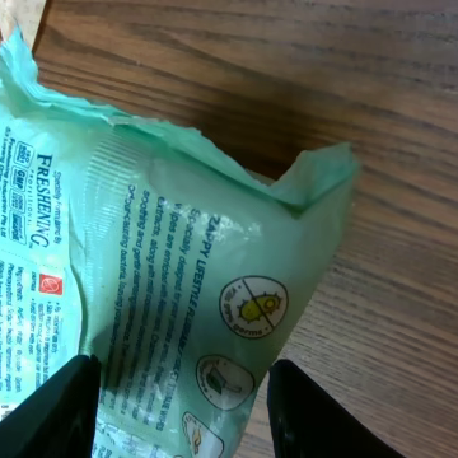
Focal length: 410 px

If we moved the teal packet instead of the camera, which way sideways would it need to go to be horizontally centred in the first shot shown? Right
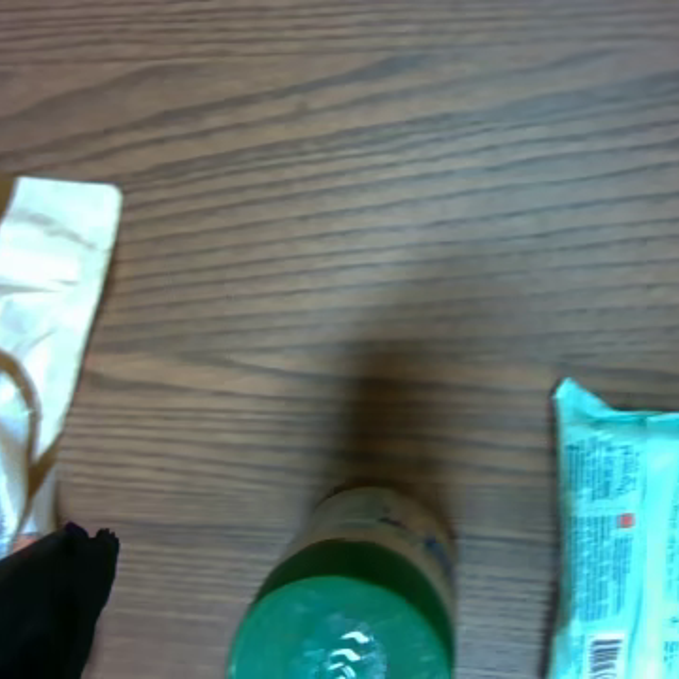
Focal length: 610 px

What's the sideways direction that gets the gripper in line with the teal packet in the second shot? Right
